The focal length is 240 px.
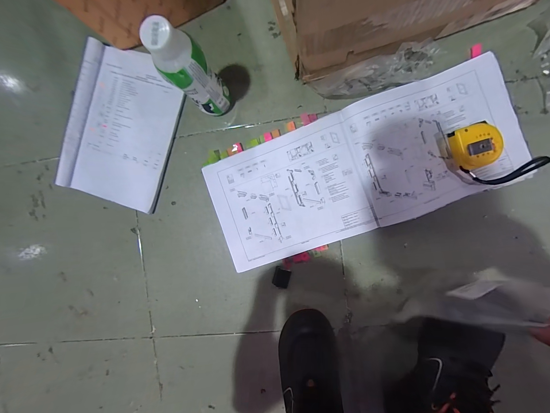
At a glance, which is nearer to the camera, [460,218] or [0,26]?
[460,218]

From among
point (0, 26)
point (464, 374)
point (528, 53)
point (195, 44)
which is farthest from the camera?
point (0, 26)

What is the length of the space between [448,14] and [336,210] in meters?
0.315

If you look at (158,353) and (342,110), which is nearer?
(342,110)

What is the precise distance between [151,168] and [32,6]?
387 mm

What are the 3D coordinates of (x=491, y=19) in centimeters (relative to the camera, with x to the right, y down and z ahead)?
(33.9, -29.4, 37.5)

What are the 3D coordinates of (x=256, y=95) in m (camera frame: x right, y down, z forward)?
(-0.034, -0.208, 0.448)

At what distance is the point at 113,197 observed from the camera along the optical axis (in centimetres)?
49.3

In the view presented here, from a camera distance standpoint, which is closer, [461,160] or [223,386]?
[461,160]

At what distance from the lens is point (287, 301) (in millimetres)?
461

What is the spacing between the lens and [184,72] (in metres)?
0.315

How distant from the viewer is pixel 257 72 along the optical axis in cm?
44.6

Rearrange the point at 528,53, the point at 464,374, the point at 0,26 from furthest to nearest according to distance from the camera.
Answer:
the point at 0,26 > the point at 528,53 > the point at 464,374

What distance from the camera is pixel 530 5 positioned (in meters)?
0.369

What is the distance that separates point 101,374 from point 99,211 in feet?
1.131

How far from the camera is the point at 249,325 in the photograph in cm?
47.7

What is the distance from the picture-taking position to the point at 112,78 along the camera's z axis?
1.541ft

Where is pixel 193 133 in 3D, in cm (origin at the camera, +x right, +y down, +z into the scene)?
(-15.9, -14.3, 46.9)

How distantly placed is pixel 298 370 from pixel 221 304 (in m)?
0.181

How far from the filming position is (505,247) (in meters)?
0.411

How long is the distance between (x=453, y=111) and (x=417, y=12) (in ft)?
0.576

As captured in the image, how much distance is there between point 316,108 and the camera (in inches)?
17.28

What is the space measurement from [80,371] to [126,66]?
63.4cm
